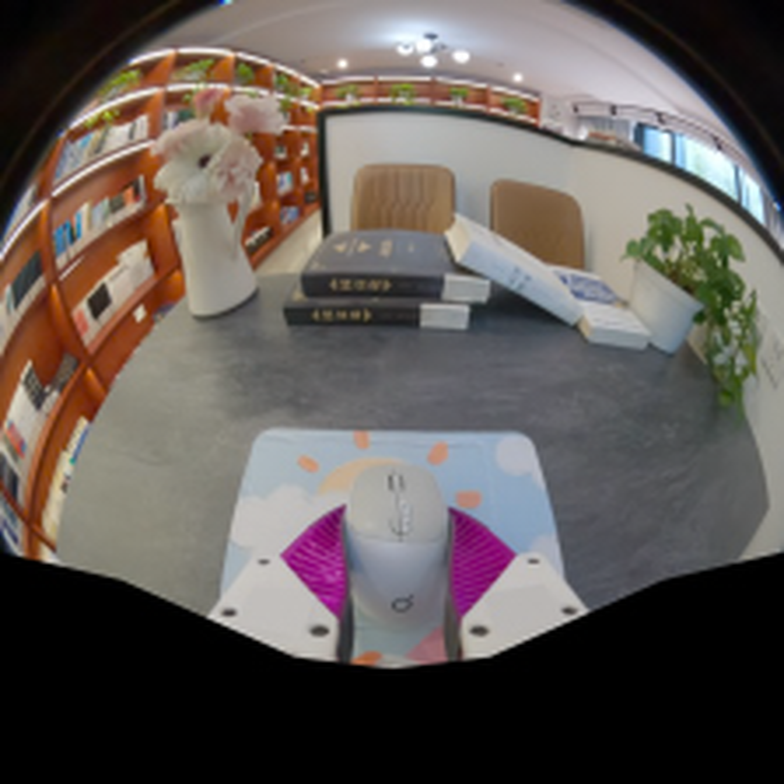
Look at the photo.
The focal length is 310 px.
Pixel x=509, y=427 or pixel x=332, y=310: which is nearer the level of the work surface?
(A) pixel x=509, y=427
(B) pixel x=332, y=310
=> A
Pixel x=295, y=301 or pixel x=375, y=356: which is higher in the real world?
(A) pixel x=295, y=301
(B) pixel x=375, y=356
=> A
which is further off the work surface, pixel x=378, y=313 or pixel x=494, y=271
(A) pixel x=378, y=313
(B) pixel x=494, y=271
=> B
